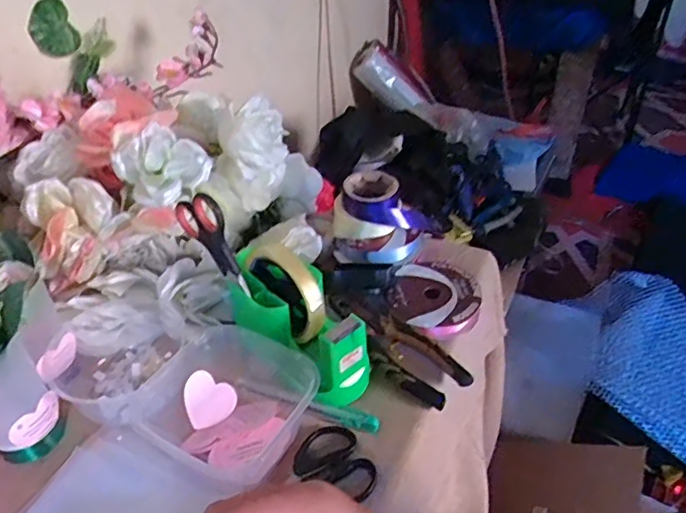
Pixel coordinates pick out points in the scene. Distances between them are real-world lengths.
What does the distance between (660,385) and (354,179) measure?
2.617ft

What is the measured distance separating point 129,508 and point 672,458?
939mm

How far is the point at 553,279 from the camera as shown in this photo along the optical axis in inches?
59.90

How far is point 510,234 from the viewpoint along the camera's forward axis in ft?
3.535

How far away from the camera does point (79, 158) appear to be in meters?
0.542

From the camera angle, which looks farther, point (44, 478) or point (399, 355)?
point (399, 355)

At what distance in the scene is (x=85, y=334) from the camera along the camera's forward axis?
524mm

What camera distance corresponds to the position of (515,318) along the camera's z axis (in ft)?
3.949

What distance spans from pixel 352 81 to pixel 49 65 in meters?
0.925

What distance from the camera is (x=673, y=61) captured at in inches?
87.68

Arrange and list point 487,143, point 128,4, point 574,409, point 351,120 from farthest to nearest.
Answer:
point 487,143, point 574,409, point 351,120, point 128,4

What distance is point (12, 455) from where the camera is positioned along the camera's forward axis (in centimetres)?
45.2

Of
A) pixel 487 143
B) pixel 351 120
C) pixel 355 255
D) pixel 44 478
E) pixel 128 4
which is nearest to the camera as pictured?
pixel 44 478

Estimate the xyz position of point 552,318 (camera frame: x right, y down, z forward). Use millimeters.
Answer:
(444, 131, 1198)

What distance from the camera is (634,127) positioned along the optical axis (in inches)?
85.45

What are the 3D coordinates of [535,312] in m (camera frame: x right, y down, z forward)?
(0.411, 0.119, 1.205)

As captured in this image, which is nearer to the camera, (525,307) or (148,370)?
(148,370)

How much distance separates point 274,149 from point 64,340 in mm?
272

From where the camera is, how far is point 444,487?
0.515 metres

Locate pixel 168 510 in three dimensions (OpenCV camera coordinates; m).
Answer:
(-0.122, 0.177, 0.393)

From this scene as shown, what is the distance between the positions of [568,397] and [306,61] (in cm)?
88.9

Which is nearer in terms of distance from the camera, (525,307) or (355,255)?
(355,255)

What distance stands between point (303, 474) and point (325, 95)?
1.045m
